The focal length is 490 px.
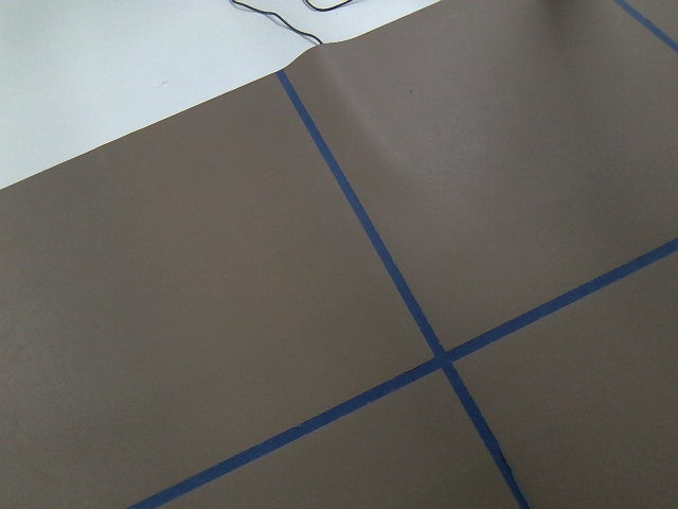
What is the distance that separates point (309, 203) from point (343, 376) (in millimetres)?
183

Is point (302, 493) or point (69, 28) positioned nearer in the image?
point (302, 493)

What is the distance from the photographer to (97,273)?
502mm

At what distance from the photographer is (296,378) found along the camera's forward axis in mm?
425

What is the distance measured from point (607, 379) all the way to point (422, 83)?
36.0cm

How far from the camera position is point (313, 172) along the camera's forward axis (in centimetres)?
52.3

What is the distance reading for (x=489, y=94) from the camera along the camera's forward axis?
1.769 feet

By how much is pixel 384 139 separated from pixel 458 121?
3.21 inches

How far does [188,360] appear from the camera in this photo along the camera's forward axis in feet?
1.463

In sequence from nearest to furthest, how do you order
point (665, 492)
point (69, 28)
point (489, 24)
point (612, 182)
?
1. point (665, 492)
2. point (612, 182)
3. point (489, 24)
4. point (69, 28)

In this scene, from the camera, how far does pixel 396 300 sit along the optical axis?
0.445 m

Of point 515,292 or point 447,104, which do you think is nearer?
point 515,292

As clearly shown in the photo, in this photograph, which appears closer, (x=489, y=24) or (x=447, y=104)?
(x=447, y=104)

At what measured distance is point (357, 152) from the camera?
1.731ft

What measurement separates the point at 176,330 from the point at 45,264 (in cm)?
17.6

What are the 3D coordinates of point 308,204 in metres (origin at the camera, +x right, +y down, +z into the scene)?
(-0.032, -0.055, 0.506)

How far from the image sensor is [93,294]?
0.491m

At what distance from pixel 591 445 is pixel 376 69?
1.453ft

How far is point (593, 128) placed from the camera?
50.1 centimetres

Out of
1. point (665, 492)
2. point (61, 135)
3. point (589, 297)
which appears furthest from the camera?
point (61, 135)

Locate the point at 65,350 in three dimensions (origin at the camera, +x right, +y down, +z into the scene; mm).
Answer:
(-261, 88, 467)

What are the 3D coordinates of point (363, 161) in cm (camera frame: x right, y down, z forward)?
(2.6, -10.1, 52.1)

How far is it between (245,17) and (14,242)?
1.689 feet
